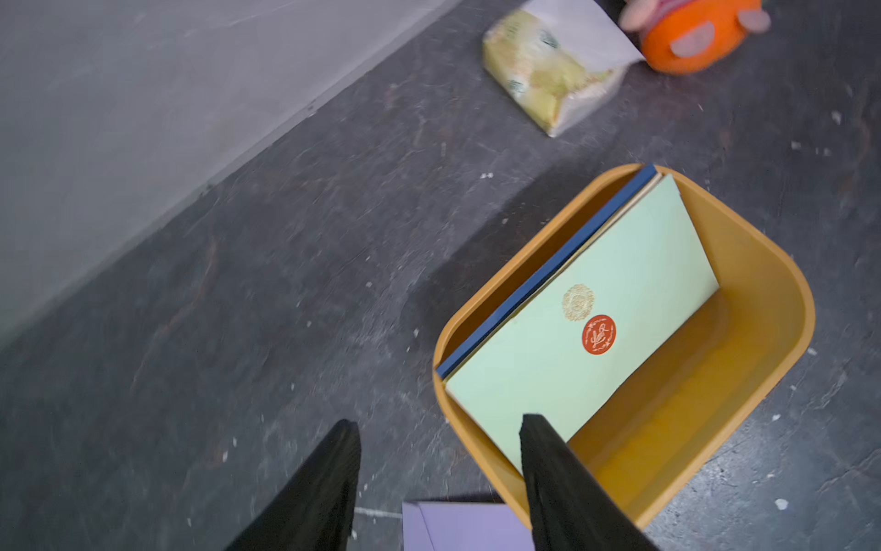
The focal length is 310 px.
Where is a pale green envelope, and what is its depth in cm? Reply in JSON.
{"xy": [644, 268], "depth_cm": 23.5}
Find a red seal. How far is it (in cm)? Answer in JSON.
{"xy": [598, 337], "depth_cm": 23.6}
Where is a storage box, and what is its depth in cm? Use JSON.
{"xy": [662, 425], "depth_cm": 21.9}
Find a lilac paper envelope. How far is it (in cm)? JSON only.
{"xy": [442, 526], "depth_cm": 25.4}
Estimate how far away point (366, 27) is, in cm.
38.4
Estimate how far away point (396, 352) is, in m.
0.297
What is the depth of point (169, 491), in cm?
29.6
